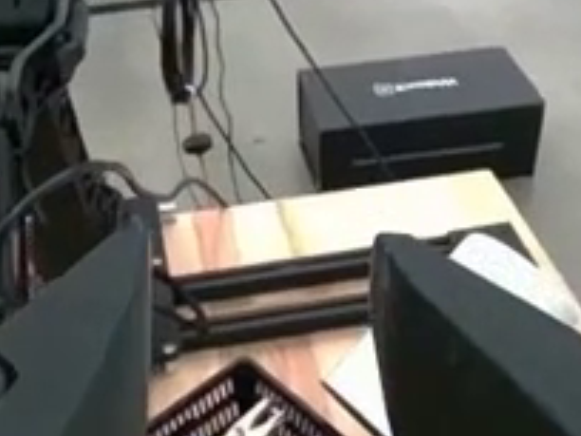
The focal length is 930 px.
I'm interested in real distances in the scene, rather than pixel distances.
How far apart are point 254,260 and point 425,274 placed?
79.5 cm

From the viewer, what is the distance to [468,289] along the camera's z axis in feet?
0.297

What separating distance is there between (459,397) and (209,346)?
2.421 feet

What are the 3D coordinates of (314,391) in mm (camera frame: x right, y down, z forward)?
(16, 139, 778)

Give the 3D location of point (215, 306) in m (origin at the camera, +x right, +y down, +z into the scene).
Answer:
(-0.070, 0.077, 0.834)

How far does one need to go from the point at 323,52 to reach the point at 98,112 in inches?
27.76

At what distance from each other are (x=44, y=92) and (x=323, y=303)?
16.72 inches

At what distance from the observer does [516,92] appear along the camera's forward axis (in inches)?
86.04

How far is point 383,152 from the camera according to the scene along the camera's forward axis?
7.095 ft

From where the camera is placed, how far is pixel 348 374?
0.631 meters

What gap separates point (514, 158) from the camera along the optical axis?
7.346ft

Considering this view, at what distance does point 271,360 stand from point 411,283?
28.33 inches

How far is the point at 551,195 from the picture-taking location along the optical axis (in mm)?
2250

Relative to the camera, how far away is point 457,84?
2.226 meters

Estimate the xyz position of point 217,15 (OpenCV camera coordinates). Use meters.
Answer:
(-0.238, -0.654, 2.925)

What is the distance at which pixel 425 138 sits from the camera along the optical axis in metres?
2.154

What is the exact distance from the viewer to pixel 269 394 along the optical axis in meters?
0.730
